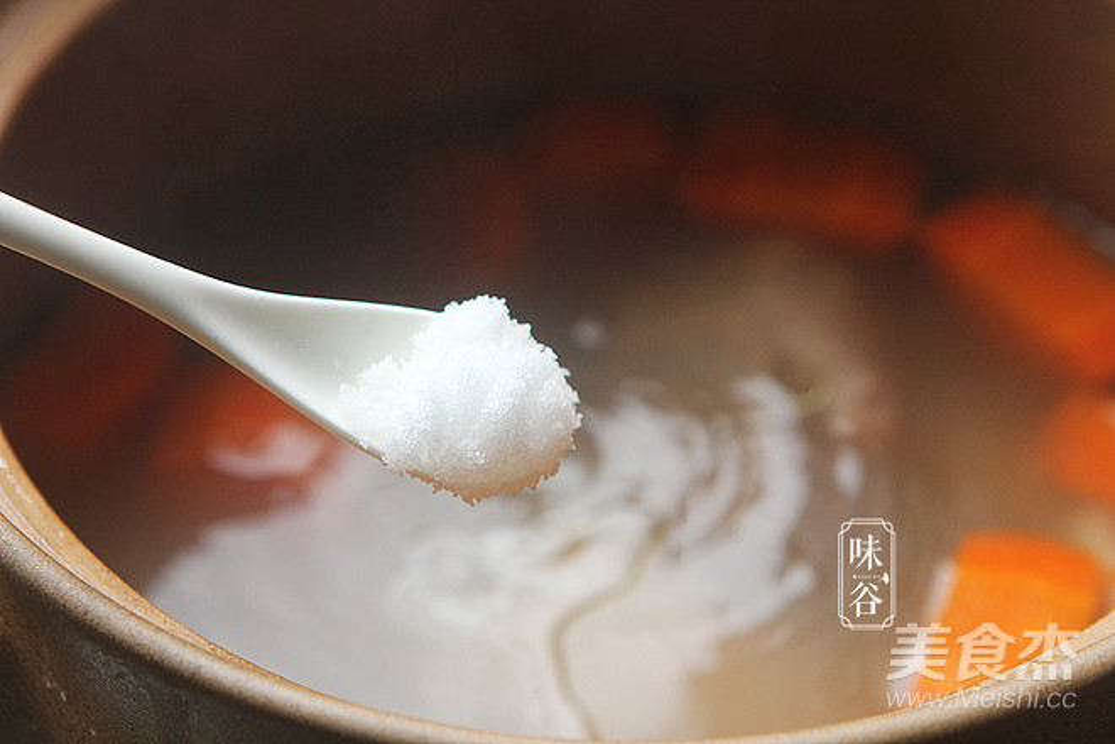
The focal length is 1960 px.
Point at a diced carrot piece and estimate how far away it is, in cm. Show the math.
Position in the image: (803, 181)
Endpoints: (690, 163), (919, 200)
Span in the image = sqrt((919 - 690)**2 + (200 - 163)**2) = 232 px
Physical span ~ 3.5 cm
Depth = focal length * physical span / span in the image = 1960 * 3.5 / 232 = 29.6 cm
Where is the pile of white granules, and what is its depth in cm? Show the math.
Position in the image: (468, 404)
Endpoints: (340, 403), (575, 404)
Span in the image = sqrt((575 - 340)**2 + (404 - 403)**2) = 235 px
Physical span ~ 2.5 cm
Depth = focal length * physical span / span in the image = 1960 * 2.5 / 235 = 20.9 cm
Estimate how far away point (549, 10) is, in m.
0.281
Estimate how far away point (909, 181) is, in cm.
28.8
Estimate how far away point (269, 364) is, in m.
0.221
